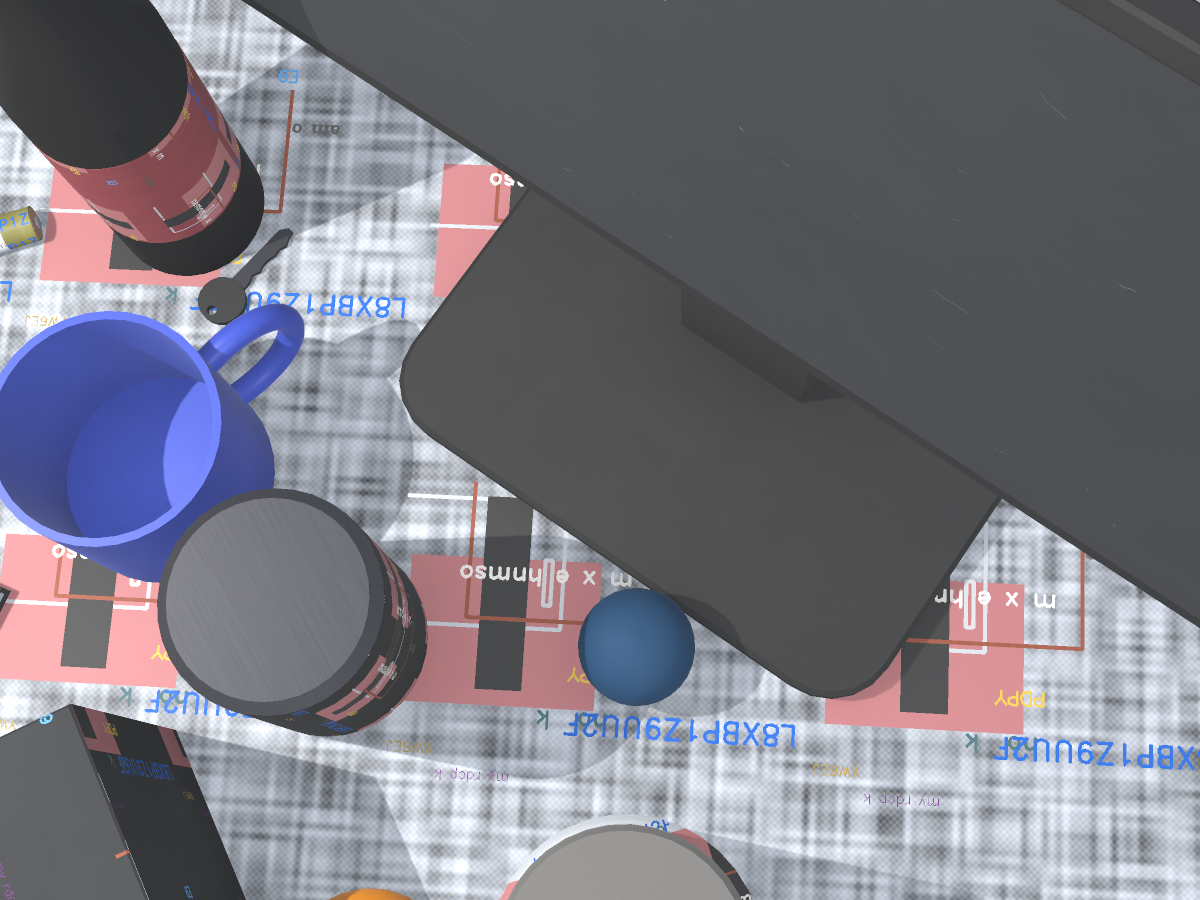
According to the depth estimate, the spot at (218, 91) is 74 cm from the camera.
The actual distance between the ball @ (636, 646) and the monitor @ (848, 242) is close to 21 cm.
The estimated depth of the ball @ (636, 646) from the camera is 64 cm.
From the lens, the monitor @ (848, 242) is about 47 cm away.
